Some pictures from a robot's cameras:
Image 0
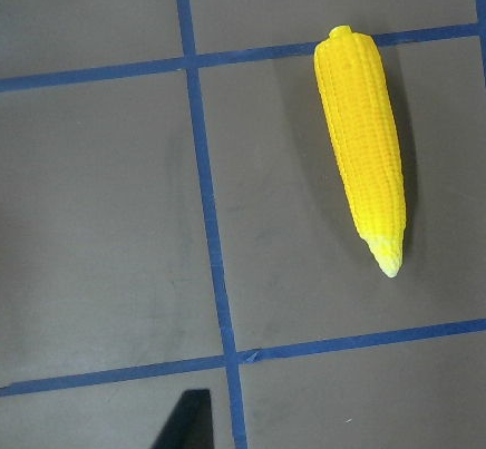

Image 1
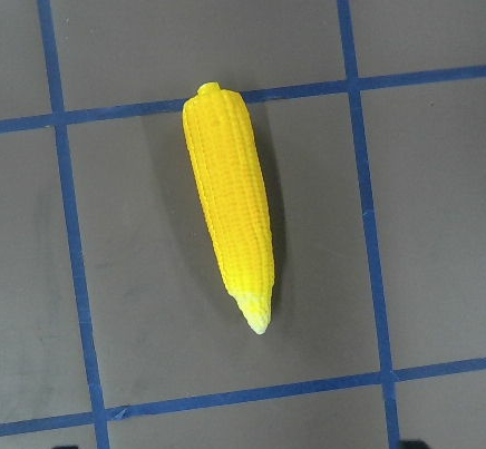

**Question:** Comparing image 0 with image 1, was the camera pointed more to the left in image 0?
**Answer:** yes

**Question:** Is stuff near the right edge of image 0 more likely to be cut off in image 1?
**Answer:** no

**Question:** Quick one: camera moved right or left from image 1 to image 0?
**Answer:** left

